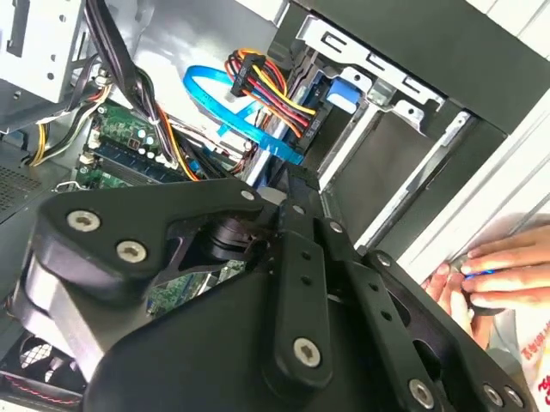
1. how far away is the spot at pixel (265, 192) from the camera in this shot
12.9 centimetres.
2. how far away is the spot at pixel (444, 197) from the camera in this shot
19.2 centimetres.
3. how far away is the spot at pixel (468, 75) from the camera in this shot
16.3 centimetres.
4. how far away is the spot at pixel (358, 84) from the camera in this shot
17.8 centimetres.
5. how far away is the spot at pixel (465, 320) from the camera in this shot
39.0 centimetres.
6. how far away is the spot at pixel (259, 133) from the camera in this shot
19.1 centimetres.
